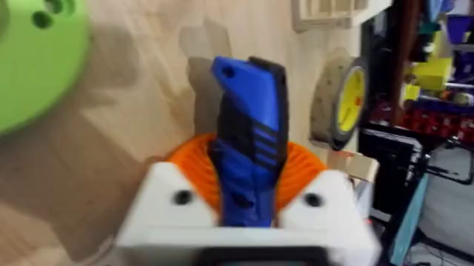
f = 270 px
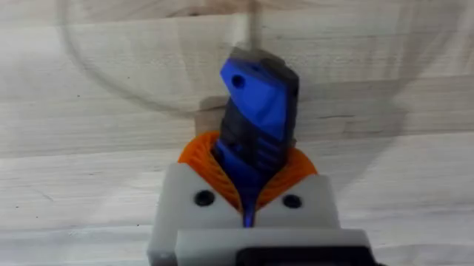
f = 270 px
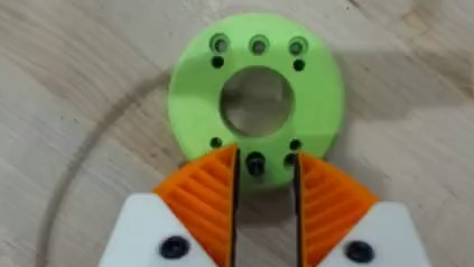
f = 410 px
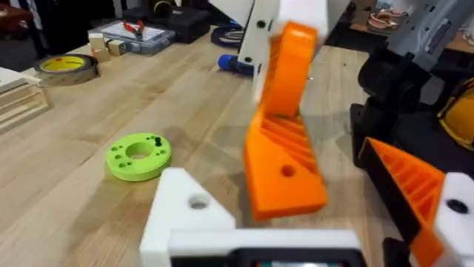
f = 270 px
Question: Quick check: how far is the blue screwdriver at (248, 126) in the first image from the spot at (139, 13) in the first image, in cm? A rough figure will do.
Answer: 8 centimeters

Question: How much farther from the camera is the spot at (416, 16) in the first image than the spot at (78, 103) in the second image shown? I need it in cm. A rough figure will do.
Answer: 84 centimeters

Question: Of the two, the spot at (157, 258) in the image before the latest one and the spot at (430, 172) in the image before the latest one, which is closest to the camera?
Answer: the spot at (157, 258) in the image before the latest one

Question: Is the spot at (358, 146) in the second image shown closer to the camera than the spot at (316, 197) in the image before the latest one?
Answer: no

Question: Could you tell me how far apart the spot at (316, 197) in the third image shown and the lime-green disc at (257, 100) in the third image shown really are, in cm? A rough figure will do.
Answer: 7 centimeters

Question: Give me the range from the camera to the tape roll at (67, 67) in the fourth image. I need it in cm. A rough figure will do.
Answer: 59 centimeters

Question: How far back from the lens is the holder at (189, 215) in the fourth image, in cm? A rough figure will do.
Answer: 12 centimeters

